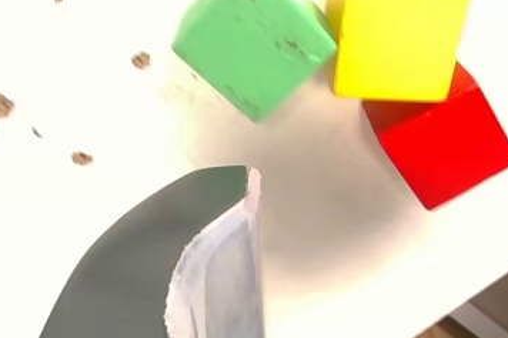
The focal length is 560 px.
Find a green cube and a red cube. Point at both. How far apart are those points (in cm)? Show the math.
Green cube: at (247, 37), depth ≈ 18.4 cm
Red cube: at (450, 144), depth ≈ 21.0 cm
Offset across the image ≈ 8.3 cm
Depth offset = 21.0 - 18.4 = 2.6 cm
Total distance = √(offset across the image² + depth offset²) = √(8.3² + 2.6²) = 8.7 cm
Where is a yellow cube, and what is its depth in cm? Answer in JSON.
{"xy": [395, 20], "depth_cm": 18.1}
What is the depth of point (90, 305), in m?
0.083
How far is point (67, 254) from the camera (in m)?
0.288
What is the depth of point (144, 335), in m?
0.075
